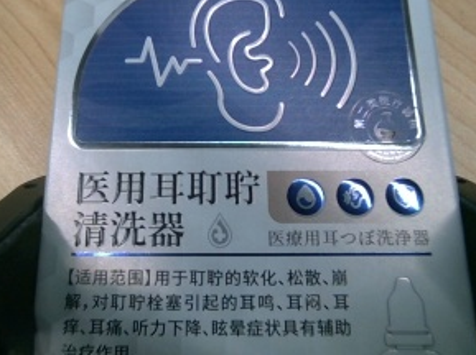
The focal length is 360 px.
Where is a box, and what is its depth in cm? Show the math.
Location: (239, 158)
Edge pixels: (50, 157), (450, 157)
Apparent size = 450 - 50 = 400 px
Actual size ≈ 8.1 cm
Depth = focal length × actual size / apparent size = 360 × 8.1 / 400 = 7.3 cm
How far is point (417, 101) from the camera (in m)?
0.074
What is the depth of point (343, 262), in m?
0.067
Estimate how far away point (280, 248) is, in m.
0.068
